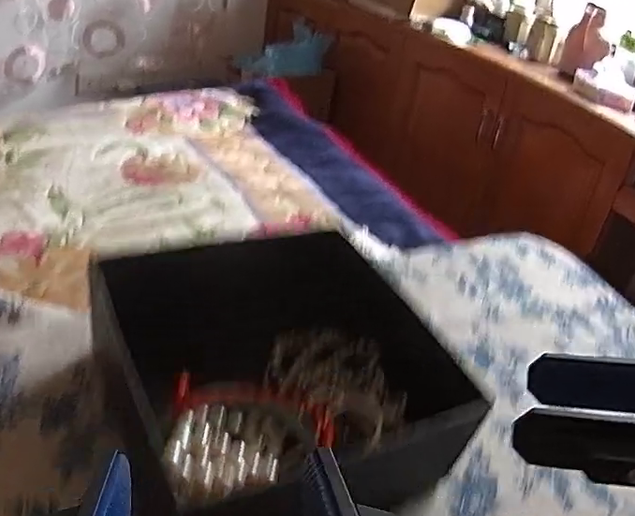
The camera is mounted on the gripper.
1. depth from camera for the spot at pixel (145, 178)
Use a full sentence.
Measured from the camera, the spot at pixel (145, 178) is 101.9cm away.
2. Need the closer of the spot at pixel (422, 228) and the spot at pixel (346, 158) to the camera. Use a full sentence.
Of the spot at pixel (422, 228) and the spot at pixel (346, 158), the one in front from the camera's view is the spot at pixel (422, 228).
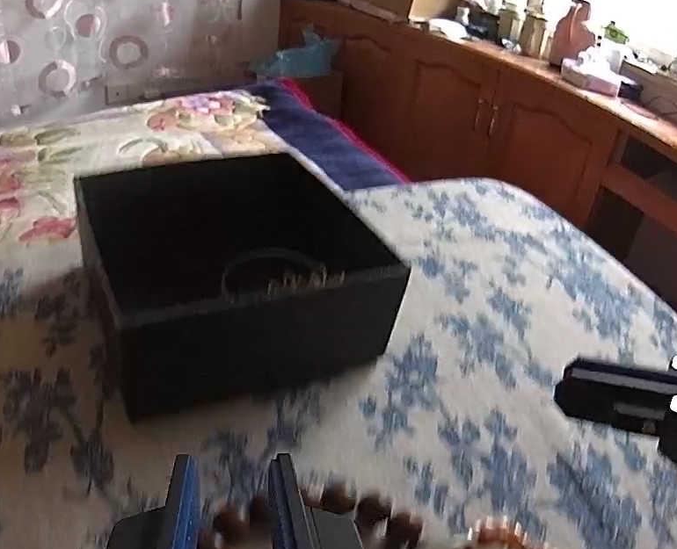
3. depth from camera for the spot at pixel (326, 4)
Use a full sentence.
Measured from the camera, the spot at pixel (326, 4) is 191.5cm away.
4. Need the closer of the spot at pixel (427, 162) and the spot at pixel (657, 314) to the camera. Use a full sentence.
Of the spot at pixel (427, 162) and the spot at pixel (657, 314), the one in front from the camera's view is the spot at pixel (657, 314).
